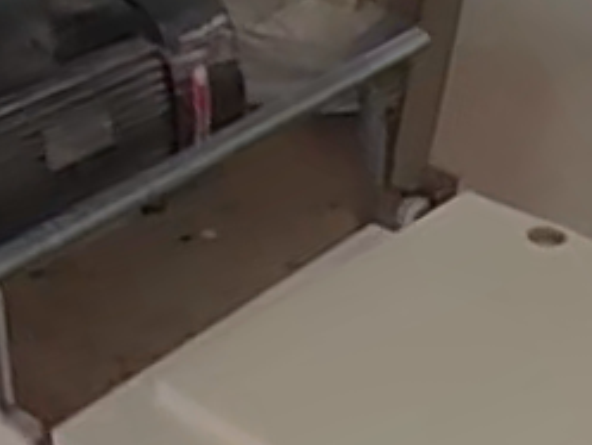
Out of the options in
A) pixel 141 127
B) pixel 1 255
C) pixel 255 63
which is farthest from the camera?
pixel 255 63

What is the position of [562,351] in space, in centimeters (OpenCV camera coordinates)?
(20.6, 10.0, 109.8)

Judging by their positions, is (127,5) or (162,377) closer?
(162,377)

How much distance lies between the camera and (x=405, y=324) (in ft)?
3.701

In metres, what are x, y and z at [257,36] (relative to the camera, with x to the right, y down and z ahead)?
(-0.080, -0.384, 2.873)

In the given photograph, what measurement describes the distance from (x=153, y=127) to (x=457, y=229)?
0.925ft

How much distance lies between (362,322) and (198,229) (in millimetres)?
1436

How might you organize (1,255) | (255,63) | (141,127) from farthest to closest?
(255,63) → (141,127) → (1,255)

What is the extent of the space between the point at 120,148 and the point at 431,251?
0.283 meters

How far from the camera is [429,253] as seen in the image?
3.823 ft

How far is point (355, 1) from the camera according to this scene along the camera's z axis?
2.876 meters

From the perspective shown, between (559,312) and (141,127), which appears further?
(141,127)

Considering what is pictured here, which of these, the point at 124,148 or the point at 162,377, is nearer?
the point at 162,377

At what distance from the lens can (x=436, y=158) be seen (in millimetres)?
2569

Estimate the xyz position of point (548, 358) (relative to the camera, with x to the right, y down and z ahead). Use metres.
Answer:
(0.196, 0.106, 1.101)

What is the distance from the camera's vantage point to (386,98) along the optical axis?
2.629m

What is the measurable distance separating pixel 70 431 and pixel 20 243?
5.88 inches

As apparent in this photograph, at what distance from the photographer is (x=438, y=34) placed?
2728 millimetres

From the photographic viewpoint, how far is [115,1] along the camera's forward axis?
1.243 meters

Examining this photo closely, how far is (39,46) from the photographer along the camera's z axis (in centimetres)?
116.8

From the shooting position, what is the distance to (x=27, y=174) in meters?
1.159

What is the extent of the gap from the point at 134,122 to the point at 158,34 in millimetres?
85

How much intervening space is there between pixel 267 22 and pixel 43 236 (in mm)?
1883
